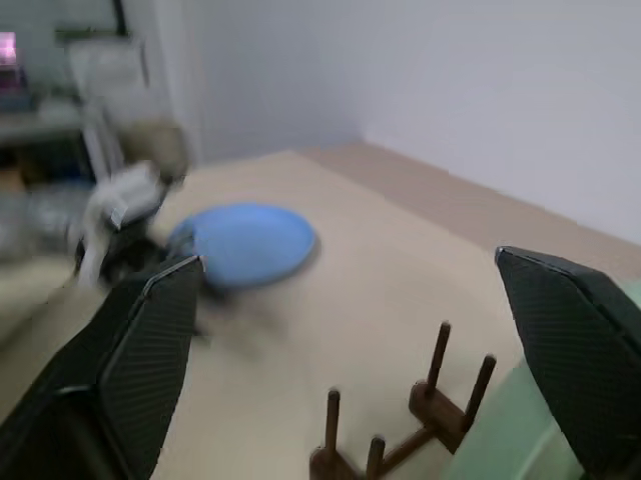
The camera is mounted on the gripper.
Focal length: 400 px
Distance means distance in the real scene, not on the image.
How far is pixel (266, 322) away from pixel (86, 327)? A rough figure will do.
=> 36 cm
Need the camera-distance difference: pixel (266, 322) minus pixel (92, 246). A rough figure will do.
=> 10 cm
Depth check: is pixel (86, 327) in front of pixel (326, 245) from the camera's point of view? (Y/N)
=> Y
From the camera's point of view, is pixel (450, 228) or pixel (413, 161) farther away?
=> pixel (413, 161)
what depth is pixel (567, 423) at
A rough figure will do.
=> 8 cm
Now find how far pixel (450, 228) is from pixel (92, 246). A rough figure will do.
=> 48 cm
